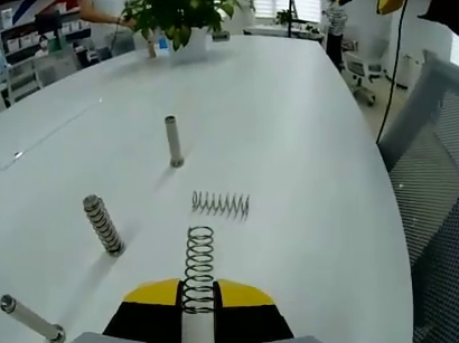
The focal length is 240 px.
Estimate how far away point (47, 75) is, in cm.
207.0
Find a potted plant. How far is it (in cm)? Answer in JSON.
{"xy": [184, 10], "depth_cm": 63.2}
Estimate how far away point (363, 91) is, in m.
2.525
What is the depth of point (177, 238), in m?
0.191
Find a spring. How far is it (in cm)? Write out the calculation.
Location: (204, 201)
Edge pixels: (193, 201), (248, 206)
Size in the image = sqrt((248 - 193)^2 + (206 - 201)^2) = 55 px
Actual size: about 5.3 cm
Depth = focal length * actual size / size in the image = 240 * 5.3 / 55 = 23.1 cm
